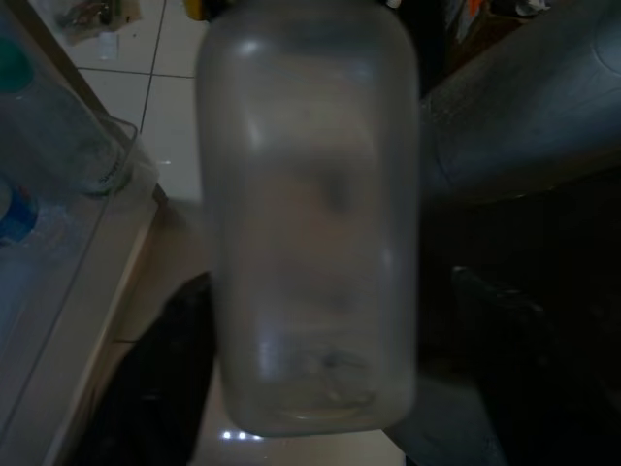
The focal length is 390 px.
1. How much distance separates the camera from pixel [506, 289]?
Depth: 8.5 cm.
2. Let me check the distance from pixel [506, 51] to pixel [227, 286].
The distance is about 24.4 cm.
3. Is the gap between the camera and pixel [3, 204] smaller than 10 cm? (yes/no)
No.
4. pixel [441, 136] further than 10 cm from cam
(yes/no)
Yes.
